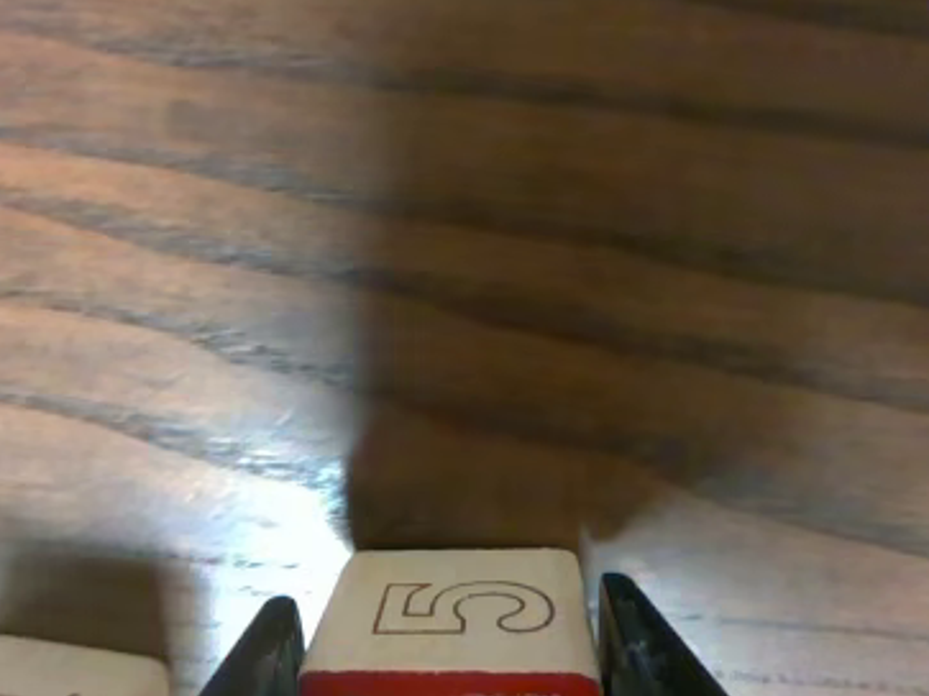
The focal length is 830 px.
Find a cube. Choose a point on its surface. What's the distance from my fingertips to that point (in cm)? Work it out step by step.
Where the fingertips would meet: pixel (424, 664), depth ~ 9.5 cm
Cube: pixel (449, 681), depth ~ 8.0 cm
Forward = object depth - fingertip depth = 8.0 - 9.5 = -1.5 cm
Right of the fingertips ~ 0.2 cm
Down from the fingertips ~ -0.4 cm
Straight-line distance = sqrt(forward**2 + right**2 + down**2) = sqrt((-1.5)**2 + 0.2**2 + (-0.4)**2) = 1.6 cm
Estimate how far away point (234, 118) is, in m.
0.101
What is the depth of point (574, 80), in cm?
9.5
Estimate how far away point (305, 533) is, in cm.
11.3
